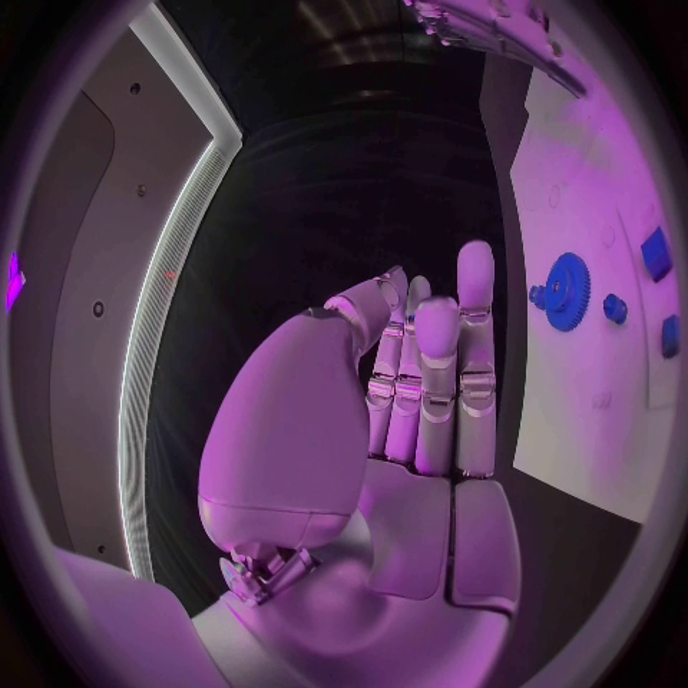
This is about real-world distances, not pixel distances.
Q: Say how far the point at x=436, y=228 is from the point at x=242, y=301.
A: Approx. 835 millimeters
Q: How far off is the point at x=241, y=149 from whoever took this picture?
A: Approx. 1136 millimeters
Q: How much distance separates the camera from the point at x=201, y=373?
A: Approx. 817 millimeters
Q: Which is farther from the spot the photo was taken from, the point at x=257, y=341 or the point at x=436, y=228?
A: The point at x=257, y=341
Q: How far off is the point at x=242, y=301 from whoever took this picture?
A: Approx. 801 millimeters
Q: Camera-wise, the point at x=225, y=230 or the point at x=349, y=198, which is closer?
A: The point at x=349, y=198
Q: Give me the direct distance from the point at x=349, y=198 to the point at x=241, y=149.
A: Approx. 1231 millimeters
